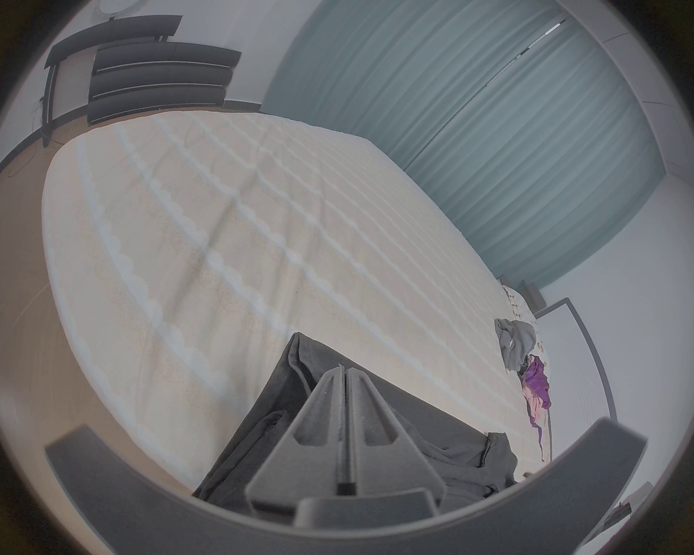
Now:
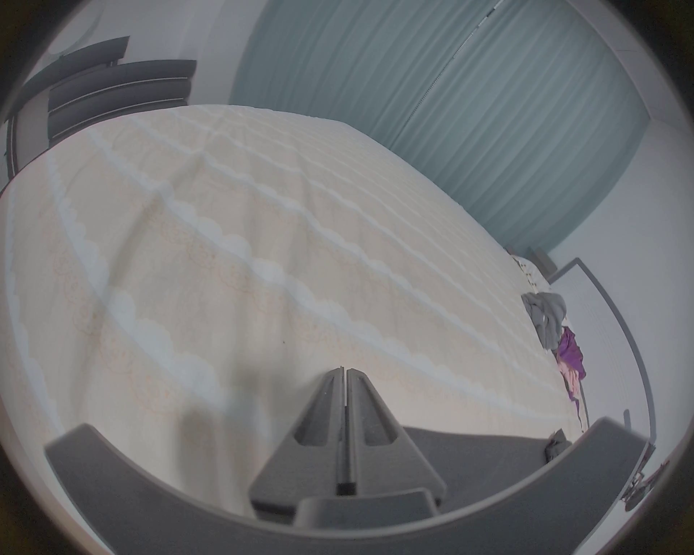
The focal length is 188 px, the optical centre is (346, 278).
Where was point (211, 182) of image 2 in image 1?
[263, 195]
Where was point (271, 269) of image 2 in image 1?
[296, 256]
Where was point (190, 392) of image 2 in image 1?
[248, 305]
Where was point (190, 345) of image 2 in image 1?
[251, 284]
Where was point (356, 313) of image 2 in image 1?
[338, 289]
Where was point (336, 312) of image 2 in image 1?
[327, 286]
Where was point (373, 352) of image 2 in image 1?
[344, 312]
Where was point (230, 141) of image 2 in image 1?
[273, 159]
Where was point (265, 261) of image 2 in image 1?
[293, 251]
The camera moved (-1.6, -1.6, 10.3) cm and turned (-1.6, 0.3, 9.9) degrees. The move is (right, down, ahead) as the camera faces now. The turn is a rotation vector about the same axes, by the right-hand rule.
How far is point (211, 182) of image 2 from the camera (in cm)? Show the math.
Same point in image 1: (263, 195)
Lens distortion: too large to triangulate
Estimated depth ≈ 14.0 cm
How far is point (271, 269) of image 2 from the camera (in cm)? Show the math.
Same point in image 1: (296, 256)
Lens distortion: small
With the camera's turn undone = (296, 256) rotated by (1.6, -0.3, -9.9) degrees = (291, 260)
Disparity in x = 291 - 271 = 20 px
Pixels from centre = 291 - 346 = -55 px
Depth = (focal length × move right - pixels from centre × move ahead) / disparity = (188 × (-1.6) - (-55) × 10.3) / 20 = (-300.8 - (-566.5)) / 20 = 265.7 / 20 = 13.3 cm
